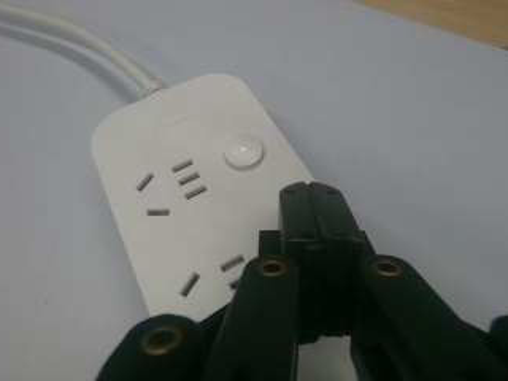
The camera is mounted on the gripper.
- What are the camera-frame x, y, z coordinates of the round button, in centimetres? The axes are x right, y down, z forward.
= (-0.8, -1.4, 12.4)
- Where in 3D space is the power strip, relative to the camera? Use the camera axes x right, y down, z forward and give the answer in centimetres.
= (-2.5, -1.0, 12.4)
